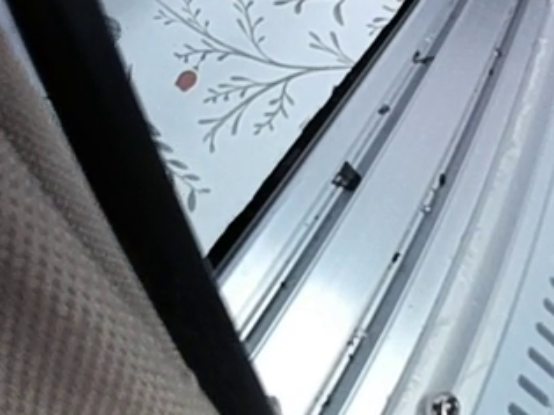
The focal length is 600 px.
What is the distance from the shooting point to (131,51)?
173 mm

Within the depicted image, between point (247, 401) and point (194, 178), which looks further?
point (194, 178)

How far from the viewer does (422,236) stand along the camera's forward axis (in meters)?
0.19

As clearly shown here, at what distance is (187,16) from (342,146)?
0.218ft

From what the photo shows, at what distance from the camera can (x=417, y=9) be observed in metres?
0.24

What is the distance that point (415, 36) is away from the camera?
233 millimetres

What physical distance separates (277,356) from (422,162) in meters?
0.09

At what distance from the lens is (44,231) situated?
0.04 m

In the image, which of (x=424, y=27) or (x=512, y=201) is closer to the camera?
(x=512, y=201)

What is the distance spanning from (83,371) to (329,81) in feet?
0.55

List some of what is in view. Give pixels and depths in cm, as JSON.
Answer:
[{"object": "metal rail", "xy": [498, 220], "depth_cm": 20.9}]

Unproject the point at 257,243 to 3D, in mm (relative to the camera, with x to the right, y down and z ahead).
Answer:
(-5, 10, 167)

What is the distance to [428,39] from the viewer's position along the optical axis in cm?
23.5

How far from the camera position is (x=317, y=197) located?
0.598 ft

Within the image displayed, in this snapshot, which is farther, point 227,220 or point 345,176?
point 345,176

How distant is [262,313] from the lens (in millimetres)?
161

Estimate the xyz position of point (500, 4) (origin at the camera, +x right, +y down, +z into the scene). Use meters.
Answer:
(0.112, -0.099, 0.272)

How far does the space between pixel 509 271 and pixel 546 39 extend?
0.14m
